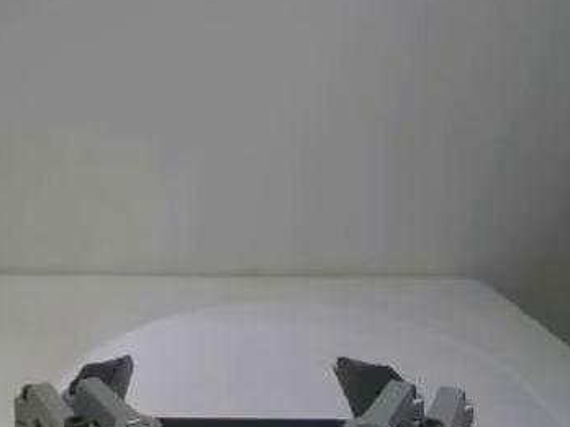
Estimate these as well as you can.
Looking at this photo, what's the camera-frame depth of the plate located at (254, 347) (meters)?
Approximately 0.441 meters.
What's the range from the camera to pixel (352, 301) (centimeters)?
Close to 58.9 centimeters.
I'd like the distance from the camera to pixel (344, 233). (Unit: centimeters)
Estimated at 65.2 centimeters.
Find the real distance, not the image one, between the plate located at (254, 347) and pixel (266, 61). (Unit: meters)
0.316 meters or so.
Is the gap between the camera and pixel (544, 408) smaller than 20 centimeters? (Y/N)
N
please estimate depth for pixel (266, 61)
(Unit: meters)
0.594 meters from the camera.
